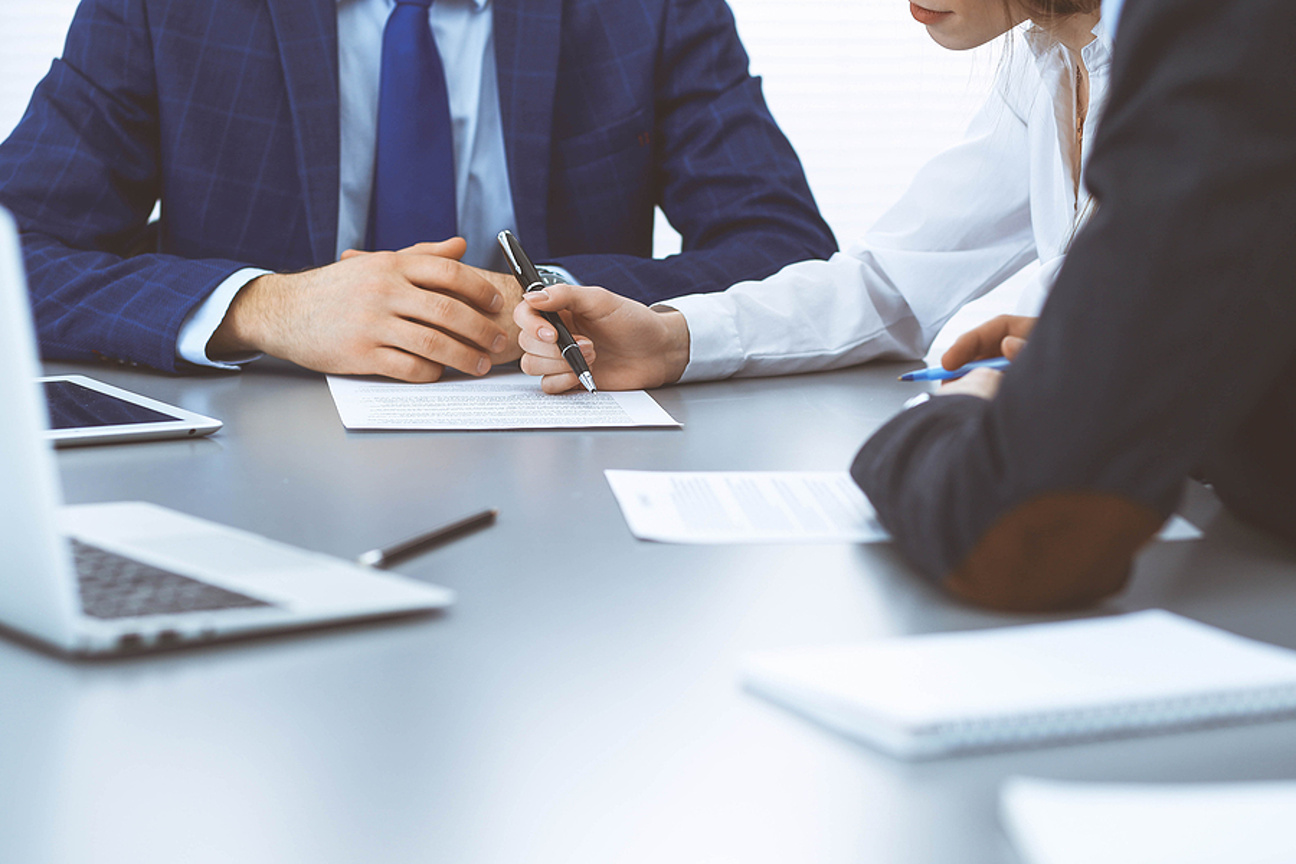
Prompt: For this image, determine the depth of the laptop keyboard at (144, 588).
Response: It's roughly 723 mm from the lens.

Prompt: Is the printed document at (759, 506) further away from the camera than the blue pen at (954, 372)? (yes/no)
Response: no

Prompt: Let me know the depth of the black ballpoint pen at (537, 284).
Response: Maybe 1217 mm.

Prompt: Let me know the depth of the surface at (226, 110).
Response: 1520 mm from the camera.

Prompt: What is the Euclidean distance between the printed document at (759, 506) and the blue pen at (954, 372)?
Response: Roughly 244 mm.

Prompt: Give an estimate of the distance between the black ballpoint pen at (537, 284) and the surface at (804, 321).
Response: About 227 mm, straight-line.

